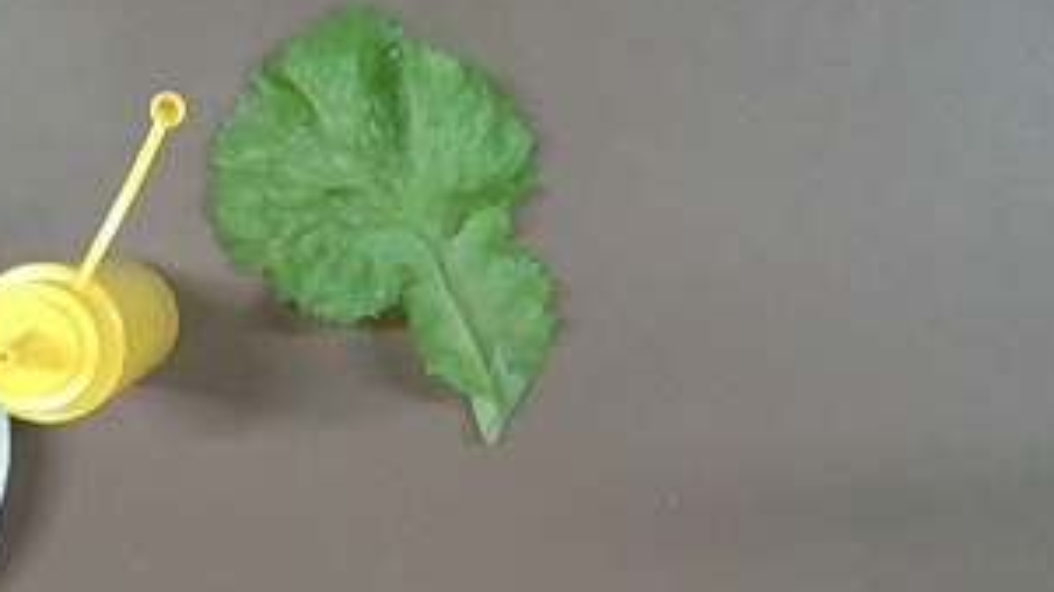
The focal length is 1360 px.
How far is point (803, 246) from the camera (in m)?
0.536
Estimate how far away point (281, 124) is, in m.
0.514
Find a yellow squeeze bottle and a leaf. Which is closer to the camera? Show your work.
Yellow squeeze bottle: at (61, 338), depth ~ 39.4 cm
Leaf: at (372, 155), depth ~ 51.2 cm
Comparison: 39.4 < 51.2
Closer: yellow squeeze bottle
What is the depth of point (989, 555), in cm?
55.8
